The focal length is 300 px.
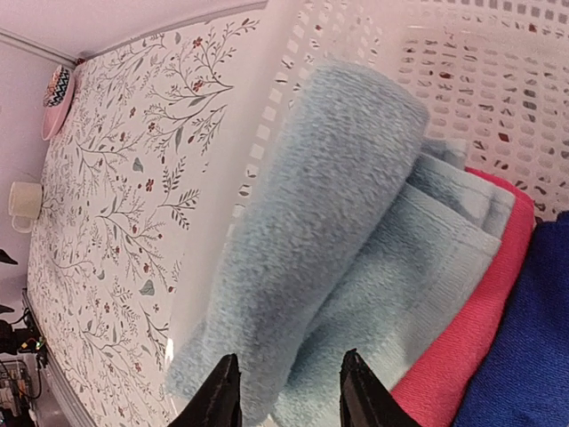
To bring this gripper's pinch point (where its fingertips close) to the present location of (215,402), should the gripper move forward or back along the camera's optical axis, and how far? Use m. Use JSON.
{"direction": "back", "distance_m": 0.028}

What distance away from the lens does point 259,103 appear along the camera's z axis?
0.140m

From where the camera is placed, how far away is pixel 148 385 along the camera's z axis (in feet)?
1.025

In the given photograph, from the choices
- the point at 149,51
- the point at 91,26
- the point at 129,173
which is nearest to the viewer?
the point at 129,173

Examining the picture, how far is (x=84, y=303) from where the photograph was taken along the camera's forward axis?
1.383ft

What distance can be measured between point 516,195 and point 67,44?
0.898 meters

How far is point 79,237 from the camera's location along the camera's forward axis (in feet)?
1.474

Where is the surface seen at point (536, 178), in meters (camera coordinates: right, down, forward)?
(0.160, -0.021, 0.147)

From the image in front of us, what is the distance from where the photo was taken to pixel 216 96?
0.303 metres

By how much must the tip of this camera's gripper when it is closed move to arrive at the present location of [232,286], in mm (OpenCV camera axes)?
(-19, -27, 6)

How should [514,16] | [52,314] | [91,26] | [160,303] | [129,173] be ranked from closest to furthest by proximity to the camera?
[514,16]
[160,303]
[129,173]
[91,26]
[52,314]

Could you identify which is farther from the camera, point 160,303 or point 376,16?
point 160,303

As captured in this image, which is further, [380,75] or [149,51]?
[149,51]

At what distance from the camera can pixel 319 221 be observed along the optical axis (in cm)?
10.3

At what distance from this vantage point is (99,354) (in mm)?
385

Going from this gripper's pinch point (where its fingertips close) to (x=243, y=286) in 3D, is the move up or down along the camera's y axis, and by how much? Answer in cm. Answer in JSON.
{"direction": "up", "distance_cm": 2.8}

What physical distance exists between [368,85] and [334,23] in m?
0.185

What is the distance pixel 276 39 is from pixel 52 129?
0.725m

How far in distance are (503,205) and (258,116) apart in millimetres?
116

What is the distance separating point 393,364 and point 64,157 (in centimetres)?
72.7

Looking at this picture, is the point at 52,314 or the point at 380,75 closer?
the point at 380,75

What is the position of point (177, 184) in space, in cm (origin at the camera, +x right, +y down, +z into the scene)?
(-11.8, -2.9, 31.6)

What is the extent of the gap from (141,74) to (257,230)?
1.412 ft

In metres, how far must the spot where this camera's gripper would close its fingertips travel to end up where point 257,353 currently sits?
0.012

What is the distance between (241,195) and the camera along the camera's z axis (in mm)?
144

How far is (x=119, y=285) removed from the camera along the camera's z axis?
360 mm

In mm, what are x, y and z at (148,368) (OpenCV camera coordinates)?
(-171, 195, 315)
